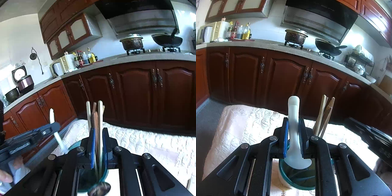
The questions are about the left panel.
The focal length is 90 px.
1. I want to know how far the paddle located at (52,116) is from the camera.
171 millimeters
2. The surface at (36,54) from the paddle located at (52,116), distance?
1842 millimeters
3. Depth estimate for the surface at (36,54), please.
1358 millimeters
4. How far from the surface at (152,151) is the surface at (146,66)?
632 millimeters
